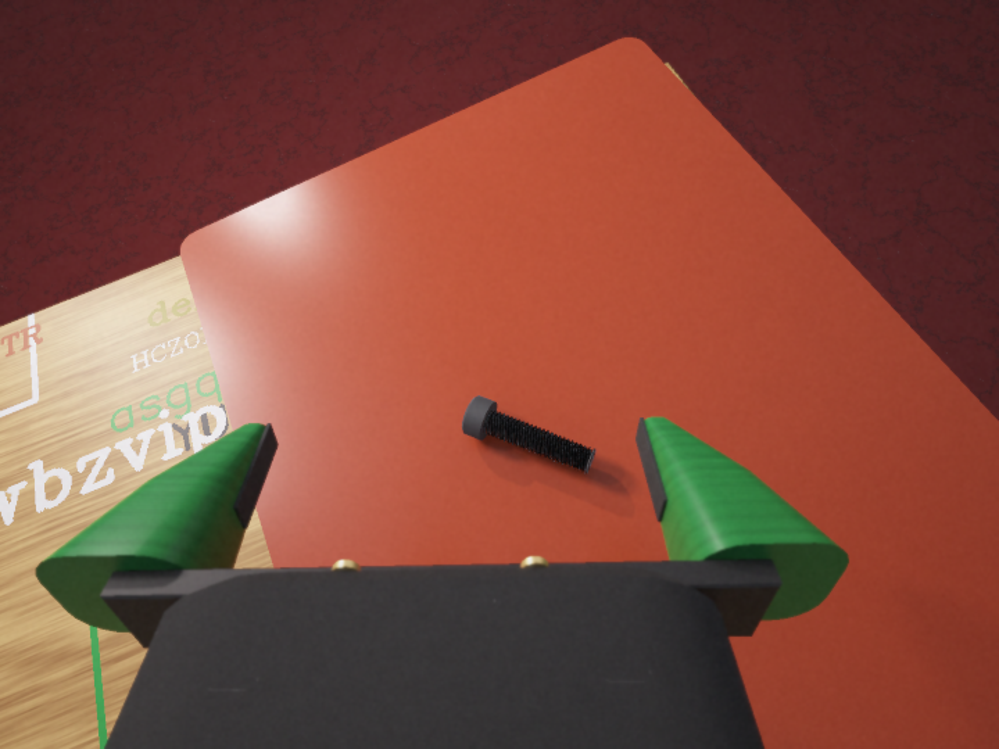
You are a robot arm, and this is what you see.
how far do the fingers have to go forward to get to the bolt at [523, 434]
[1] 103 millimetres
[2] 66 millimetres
2
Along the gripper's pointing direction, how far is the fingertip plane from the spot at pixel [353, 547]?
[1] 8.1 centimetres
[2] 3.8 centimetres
2
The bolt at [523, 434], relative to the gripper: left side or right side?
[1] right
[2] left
1
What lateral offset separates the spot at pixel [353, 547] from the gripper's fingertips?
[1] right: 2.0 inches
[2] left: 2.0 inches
2
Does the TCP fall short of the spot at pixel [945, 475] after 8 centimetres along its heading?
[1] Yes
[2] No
2
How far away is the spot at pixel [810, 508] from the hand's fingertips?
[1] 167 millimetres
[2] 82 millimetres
1
